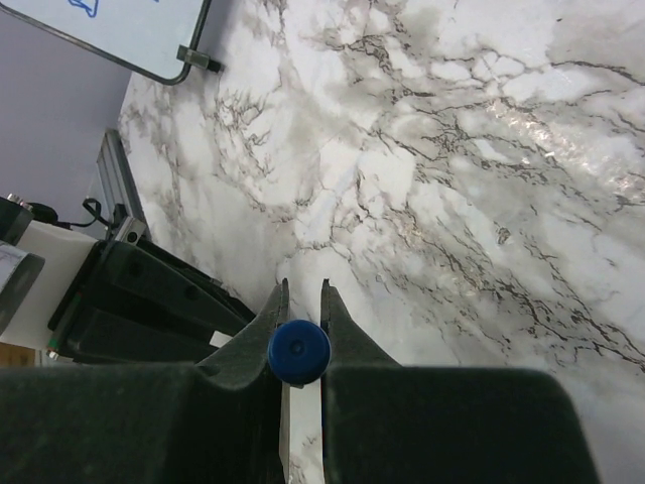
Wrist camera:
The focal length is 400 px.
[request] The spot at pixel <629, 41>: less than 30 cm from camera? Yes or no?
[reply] yes
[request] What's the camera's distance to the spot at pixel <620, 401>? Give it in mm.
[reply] Somewhere near 132 mm.
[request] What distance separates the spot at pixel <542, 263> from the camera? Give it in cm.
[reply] That's 15.4 cm.
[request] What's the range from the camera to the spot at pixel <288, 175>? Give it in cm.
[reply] Estimated at 28.3 cm.
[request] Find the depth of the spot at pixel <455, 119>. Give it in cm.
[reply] 18.9 cm or so.
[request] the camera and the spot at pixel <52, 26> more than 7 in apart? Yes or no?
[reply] yes
